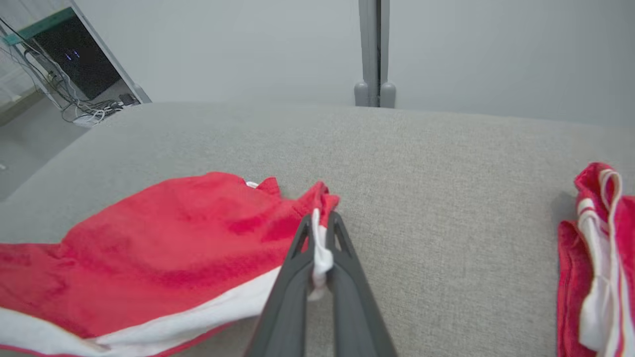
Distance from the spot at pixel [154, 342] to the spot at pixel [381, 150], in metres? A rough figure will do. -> About 0.27 m apart.
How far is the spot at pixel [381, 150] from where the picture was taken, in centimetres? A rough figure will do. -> 29 cm.
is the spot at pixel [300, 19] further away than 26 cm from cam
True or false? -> true
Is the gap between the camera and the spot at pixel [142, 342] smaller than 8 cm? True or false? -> false
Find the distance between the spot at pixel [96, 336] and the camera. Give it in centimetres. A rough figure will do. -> Looks like 16 cm.
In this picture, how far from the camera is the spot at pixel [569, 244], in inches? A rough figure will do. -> Estimated at 7 in.
